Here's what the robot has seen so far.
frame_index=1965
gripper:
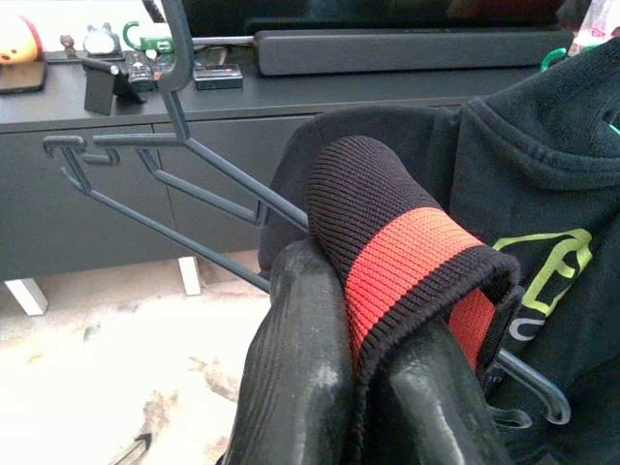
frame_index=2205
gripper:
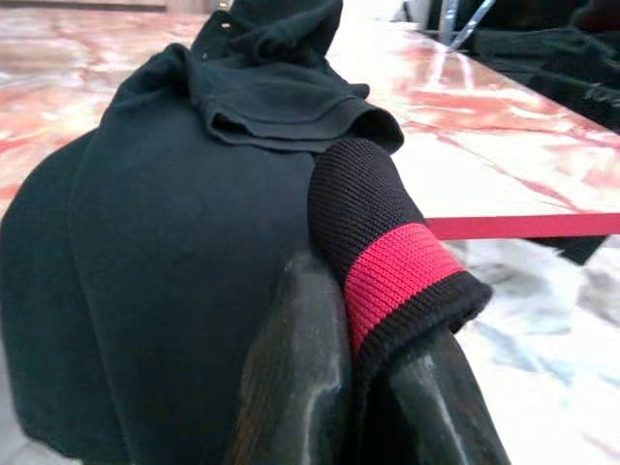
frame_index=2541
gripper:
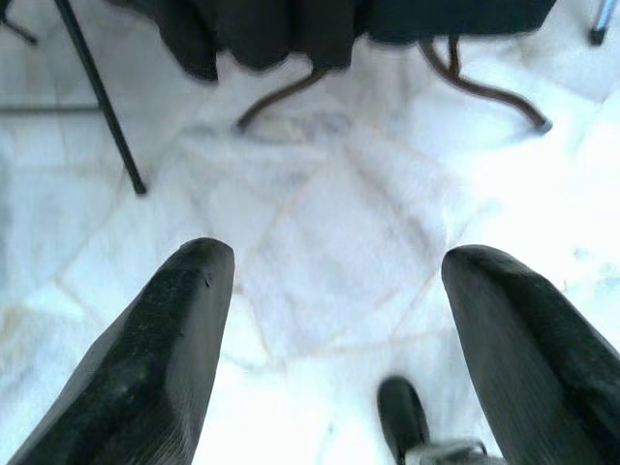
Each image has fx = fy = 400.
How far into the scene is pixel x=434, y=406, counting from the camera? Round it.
about 65 centimetres
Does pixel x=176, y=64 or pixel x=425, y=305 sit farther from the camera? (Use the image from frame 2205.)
pixel x=176, y=64
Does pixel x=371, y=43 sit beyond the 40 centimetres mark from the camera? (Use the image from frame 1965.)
yes
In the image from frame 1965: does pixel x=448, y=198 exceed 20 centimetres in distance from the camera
yes
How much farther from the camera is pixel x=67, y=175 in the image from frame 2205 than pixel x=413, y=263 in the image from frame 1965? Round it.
14 centimetres
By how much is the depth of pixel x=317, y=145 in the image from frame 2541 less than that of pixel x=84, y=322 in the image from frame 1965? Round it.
18 centimetres
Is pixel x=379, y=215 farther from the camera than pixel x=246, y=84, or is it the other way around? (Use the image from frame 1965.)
pixel x=246, y=84
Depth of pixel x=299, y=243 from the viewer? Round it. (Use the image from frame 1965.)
about 9 centimetres
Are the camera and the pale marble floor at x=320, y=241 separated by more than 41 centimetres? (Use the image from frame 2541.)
yes
